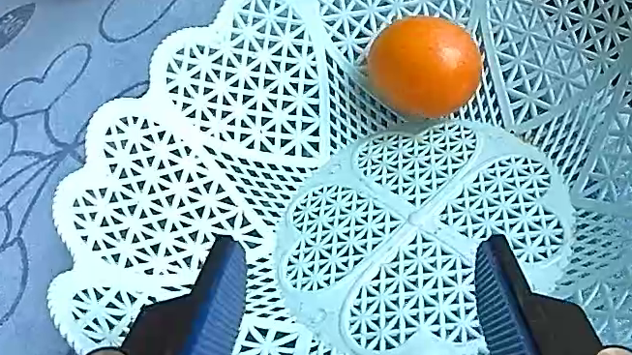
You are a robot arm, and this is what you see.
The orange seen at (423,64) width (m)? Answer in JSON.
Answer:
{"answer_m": 0.043}
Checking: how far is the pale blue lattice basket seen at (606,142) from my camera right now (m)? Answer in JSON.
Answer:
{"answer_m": 0.193}
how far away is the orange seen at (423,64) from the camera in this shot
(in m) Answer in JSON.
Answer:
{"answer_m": 0.213}
